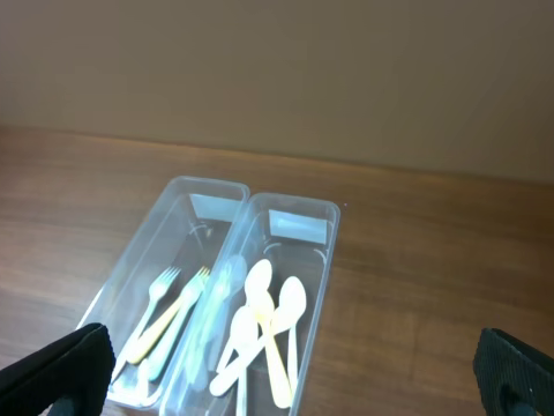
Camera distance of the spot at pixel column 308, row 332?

Around 50.2 cm.

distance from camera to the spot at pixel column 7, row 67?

About 76.4 cm.

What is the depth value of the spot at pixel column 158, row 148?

Estimated at 80.2 cm.

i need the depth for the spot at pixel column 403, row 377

The camera is 45.2 cm from the spot at pixel column 403, row 377.

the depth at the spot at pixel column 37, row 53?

It's roughly 71.2 cm from the lens.

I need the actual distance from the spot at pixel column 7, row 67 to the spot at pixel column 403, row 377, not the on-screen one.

Around 90.3 cm.

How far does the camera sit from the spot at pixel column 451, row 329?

Maybe 48.2 cm.

